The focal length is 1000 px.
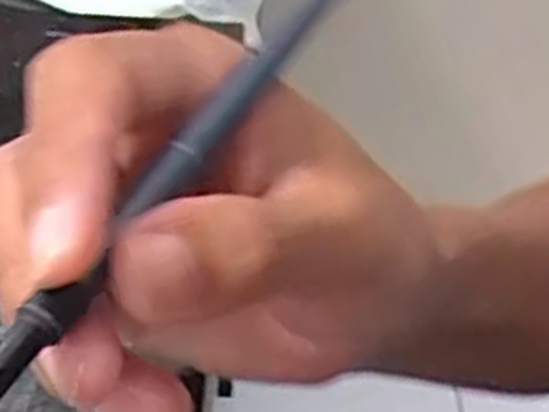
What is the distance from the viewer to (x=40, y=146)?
0.534 ft

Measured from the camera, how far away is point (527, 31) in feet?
3.827

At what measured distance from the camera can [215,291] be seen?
0.173m

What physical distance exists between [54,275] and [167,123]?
0.047 metres

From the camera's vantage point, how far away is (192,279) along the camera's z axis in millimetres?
170

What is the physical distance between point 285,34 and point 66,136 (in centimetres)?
7.1

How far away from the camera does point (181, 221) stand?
0.170 meters

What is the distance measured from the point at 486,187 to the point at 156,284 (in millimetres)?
1100

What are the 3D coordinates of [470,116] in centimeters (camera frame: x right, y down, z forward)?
(22.6, -10.4, 117.0)

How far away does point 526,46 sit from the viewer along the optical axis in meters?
1.174

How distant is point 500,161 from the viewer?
1234 millimetres

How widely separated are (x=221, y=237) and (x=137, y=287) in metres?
0.018

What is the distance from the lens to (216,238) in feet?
0.565

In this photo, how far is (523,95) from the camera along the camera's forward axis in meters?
1.197

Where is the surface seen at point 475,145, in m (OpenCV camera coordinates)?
(0.237, -0.072, 1.197)

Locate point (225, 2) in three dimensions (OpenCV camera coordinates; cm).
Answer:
(-2.3, -9.3, 45.8)
